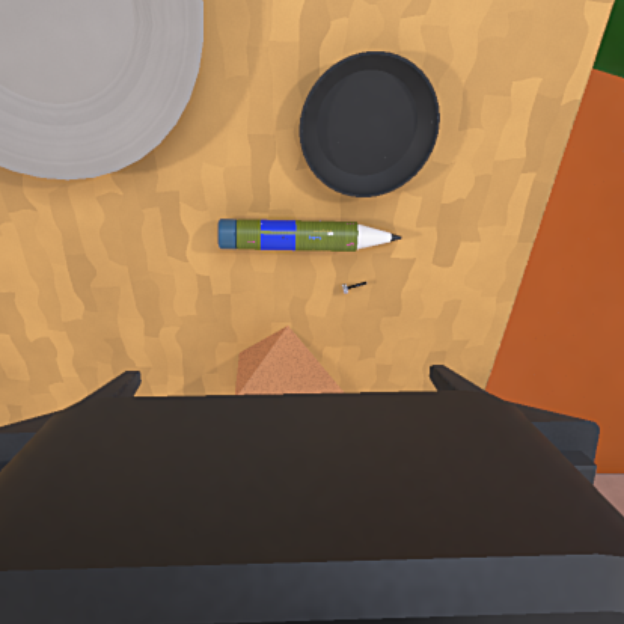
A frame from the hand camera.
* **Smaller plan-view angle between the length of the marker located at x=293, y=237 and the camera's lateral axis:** 3°
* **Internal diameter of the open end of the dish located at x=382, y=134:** 7.4 cm
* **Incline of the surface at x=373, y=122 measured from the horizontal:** 0°
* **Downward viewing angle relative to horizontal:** 56°
